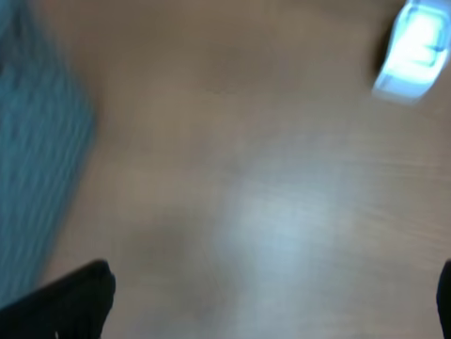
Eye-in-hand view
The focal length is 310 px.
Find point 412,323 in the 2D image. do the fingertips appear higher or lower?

Higher.

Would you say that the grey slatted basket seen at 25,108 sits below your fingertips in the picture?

No.

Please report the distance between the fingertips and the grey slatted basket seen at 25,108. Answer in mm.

287 mm.

